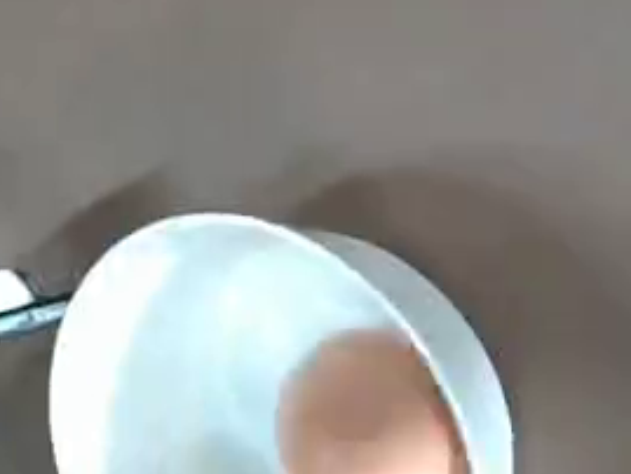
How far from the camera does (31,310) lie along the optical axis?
224 millimetres

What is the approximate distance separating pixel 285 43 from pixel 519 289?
3.39 inches

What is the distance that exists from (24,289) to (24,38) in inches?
4.14

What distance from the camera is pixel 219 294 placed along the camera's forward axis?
232 millimetres

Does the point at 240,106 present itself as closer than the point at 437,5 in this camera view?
No

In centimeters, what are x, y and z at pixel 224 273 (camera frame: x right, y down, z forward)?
(-2.3, 0.9, 22.8)

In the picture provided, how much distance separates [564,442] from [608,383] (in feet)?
0.058

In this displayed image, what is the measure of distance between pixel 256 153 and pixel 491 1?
2.92 inches

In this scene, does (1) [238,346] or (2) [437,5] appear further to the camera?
(1) [238,346]

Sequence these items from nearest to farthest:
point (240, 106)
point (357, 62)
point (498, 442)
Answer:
1. point (498, 442)
2. point (357, 62)
3. point (240, 106)

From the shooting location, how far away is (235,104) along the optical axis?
9.80 inches

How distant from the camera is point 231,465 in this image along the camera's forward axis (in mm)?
242

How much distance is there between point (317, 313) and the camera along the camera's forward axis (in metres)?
0.228

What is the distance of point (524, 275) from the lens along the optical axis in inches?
8.36

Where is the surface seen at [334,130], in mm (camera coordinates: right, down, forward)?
(4, -27, 234)

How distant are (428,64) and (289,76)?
0.039m

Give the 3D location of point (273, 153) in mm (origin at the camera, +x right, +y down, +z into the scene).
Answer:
(-12, -22, 244)

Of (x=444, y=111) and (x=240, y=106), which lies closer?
(x=444, y=111)

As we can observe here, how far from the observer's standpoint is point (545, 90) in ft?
0.670

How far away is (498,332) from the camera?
21.8 centimetres

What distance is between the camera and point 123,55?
10.56 inches

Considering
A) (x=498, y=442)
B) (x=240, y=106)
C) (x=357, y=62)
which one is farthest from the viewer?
(x=240, y=106)

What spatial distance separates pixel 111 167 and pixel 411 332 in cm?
12.8
